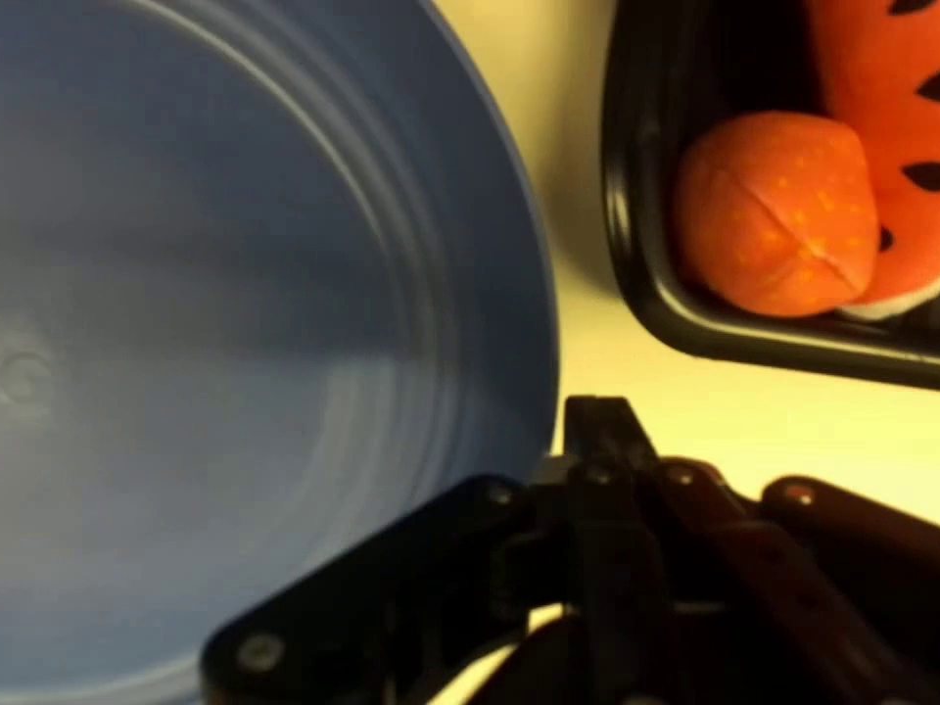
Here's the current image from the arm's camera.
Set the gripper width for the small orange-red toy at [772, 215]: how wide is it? 0.048 metres
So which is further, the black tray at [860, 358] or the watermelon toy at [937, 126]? the black tray
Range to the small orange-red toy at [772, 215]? 0.162 metres
